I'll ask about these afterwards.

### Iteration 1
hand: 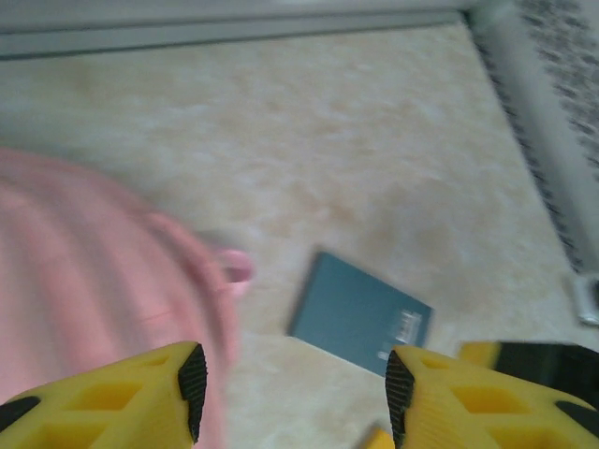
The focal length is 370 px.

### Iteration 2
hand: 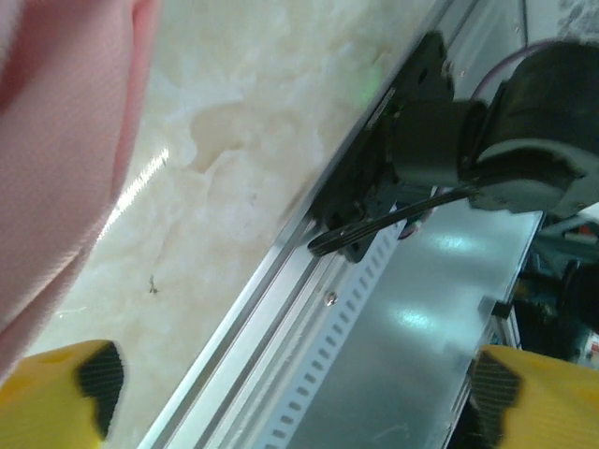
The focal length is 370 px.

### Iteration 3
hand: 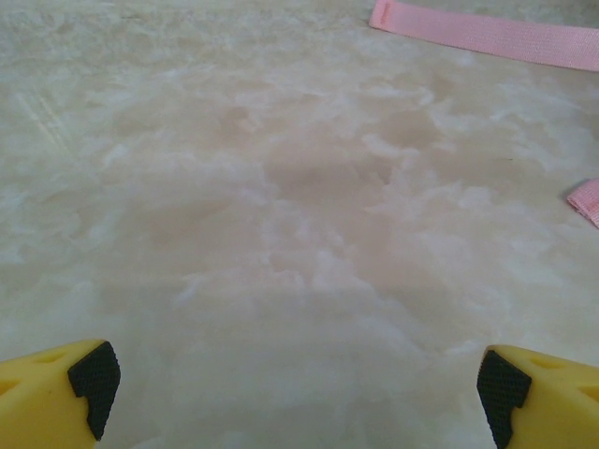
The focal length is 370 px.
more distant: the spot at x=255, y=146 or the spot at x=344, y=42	The spot at x=344, y=42
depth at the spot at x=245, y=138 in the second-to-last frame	0.196 m
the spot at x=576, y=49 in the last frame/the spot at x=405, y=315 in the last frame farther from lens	The spot at x=576, y=49 in the last frame
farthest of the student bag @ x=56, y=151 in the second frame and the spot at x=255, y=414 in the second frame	The spot at x=255, y=414 in the second frame
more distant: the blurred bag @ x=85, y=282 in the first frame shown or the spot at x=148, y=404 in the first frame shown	The blurred bag @ x=85, y=282 in the first frame shown
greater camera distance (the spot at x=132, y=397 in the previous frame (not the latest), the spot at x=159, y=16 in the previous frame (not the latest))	The spot at x=132, y=397 in the previous frame (not the latest)
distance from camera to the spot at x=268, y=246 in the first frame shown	0.371 m
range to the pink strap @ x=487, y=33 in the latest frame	0.275 m
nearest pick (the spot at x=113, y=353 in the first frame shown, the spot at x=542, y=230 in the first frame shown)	The spot at x=113, y=353 in the first frame shown
